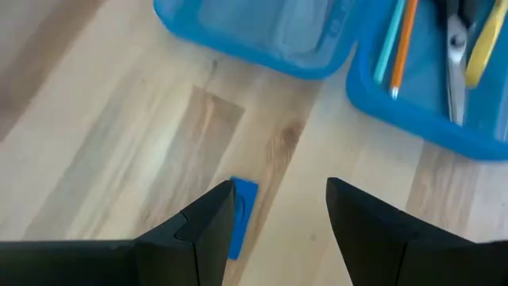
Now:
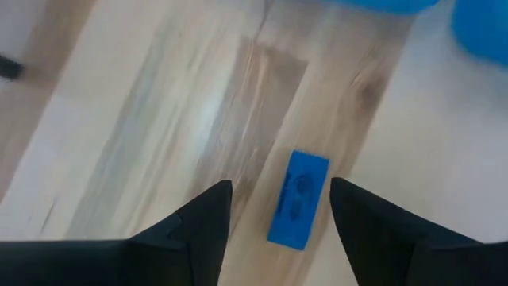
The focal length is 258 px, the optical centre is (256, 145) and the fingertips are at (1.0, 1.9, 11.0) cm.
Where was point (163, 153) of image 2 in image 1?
[120, 178]
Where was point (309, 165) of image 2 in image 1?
[242, 189]
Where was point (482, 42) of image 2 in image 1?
[365, 103]
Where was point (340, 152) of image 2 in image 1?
[268, 178]
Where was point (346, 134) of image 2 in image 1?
[272, 165]
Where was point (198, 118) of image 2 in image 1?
[153, 149]
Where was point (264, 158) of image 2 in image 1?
[208, 183]
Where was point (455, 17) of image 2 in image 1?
[347, 85]
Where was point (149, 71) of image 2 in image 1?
[112, 110]
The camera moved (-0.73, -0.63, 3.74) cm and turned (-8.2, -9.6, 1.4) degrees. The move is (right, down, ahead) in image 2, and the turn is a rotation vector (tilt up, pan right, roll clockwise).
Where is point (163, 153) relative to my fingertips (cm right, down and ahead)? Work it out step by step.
In image 1: (120, 178)
Lens distortion: small
Without the rotation = (120, 178) rotated by (8.2, 9.6, -1.4) degrees = (172, 142)
Parallax in y = 142 - 153 = -11 px
Pixels from centre = 142 - 145 = -3 px
Depth = (focal length * move down - pixels from centre * move ahead) / parallax = (258 * (-0.63) - (-3) * 3.74) / (-11) = (-162.54 - (-11.22)) / (-11) = -151.32 / (-11) = 13.8 cm
Right of the camera = (x - centre x) * depth / focal length = (163 - 256) * 13.8 / 258 = -5.0 cm
Down from the camera = (y - centre y) * depth / focal length = (153 - 145) * 13.8 / 258 = 0.4 cm
Offset = (right, down, depth) - fingertips = (-5.0, 0.4, 13.8) - (1.0, 1.9, 11.0) = (-6.0, -1.5, 2.8) cm
Between the fingers? no
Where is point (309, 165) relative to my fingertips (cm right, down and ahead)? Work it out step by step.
In image 1: (242, 189)
Lens distortion: small
Without the rotation = (242, 189) rotated by (8.2, 9.6, -1.4) degrees = (286, 152)
Parallax in x = 286 - 309 = -23 px
Pixels from centre = 286 - 256 = 30 px
Depth = (focal length * move right - pixels from centre * move ahead) / parallax = (258 * (-0.73) - 30 * 3.74) / (-23) = (-188.34 - 112.2) / (-23) = -300.54 / (-23) = 13.1 cm
Right of the camera = (x - centre x) * depth / focal length = (309 - 256) * 13.1 / 258 = 2.7 cm
Down from the camera = (y - centre y) * depth / focal length = (165 - 145) * 13.1 / 258 = 1.0 cm
Offset = (right, down, depth) - fingertips = (2.7, 1.0, 13.1) - (1.0, 1.9, 11.0) = (1.7, -0.9, 2.1) cm
Between the fingers? no
